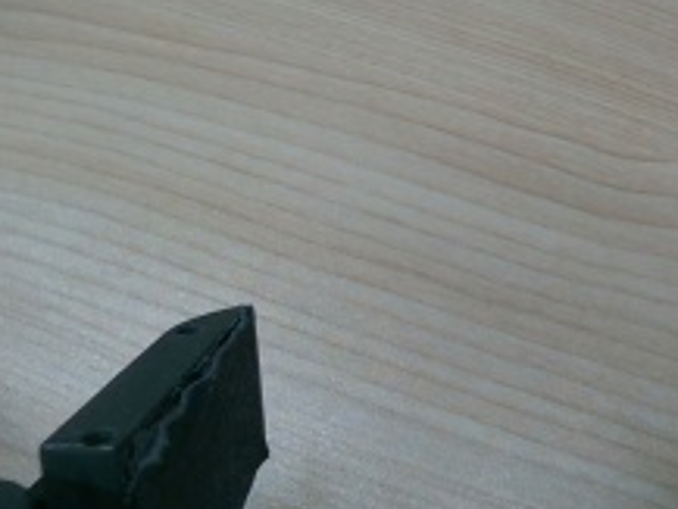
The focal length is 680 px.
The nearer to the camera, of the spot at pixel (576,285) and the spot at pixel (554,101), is the spot at pixel (576,285).
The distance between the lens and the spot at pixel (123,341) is 5.4 inches.
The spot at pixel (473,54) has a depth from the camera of 6.8 inches.
